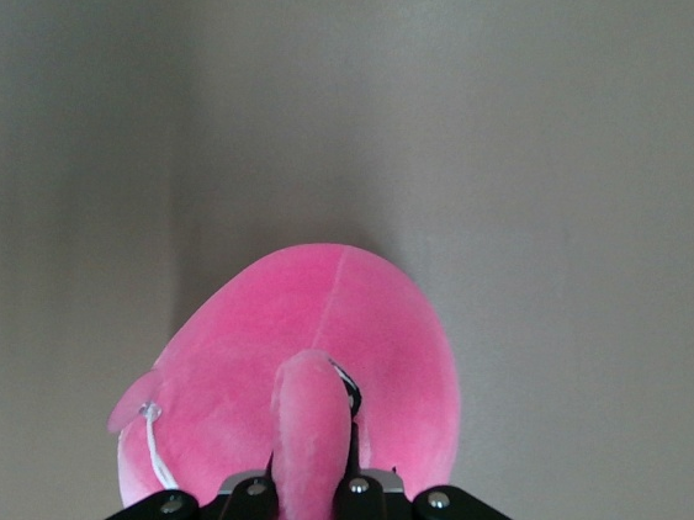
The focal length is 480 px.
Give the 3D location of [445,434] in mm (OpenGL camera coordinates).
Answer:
(40, -70, -189)

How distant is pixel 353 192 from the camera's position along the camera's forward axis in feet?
1.012

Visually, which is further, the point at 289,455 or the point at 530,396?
the point at 530,396

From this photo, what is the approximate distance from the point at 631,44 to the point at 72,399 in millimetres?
430

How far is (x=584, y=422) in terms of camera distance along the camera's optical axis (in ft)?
0.969

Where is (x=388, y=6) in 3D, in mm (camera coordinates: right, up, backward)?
(28, 166, -316)

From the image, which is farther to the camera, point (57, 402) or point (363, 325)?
point (57, 402)

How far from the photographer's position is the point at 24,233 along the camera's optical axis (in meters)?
0.312

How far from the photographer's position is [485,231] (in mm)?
305

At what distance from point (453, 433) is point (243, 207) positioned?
0.192 metres

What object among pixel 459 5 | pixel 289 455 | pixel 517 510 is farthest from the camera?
pixel 459 5

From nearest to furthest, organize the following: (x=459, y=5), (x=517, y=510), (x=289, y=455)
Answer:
(x=289, y=455)
(x=517, y=510)
(x=459, y=5)

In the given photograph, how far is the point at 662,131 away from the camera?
306 millimetres

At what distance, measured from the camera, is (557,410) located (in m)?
0.296

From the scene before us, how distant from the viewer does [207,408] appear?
0.170 m

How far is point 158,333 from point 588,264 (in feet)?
0.916

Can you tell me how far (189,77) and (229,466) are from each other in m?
0.254

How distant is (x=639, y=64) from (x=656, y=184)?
79 millimetres

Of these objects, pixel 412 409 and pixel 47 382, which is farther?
pixel 47 382

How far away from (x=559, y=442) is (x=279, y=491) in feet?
0.791

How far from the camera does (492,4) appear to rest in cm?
31.4

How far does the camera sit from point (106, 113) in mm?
315

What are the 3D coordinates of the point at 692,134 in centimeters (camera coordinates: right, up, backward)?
(22.3, 8.1, -30.6)
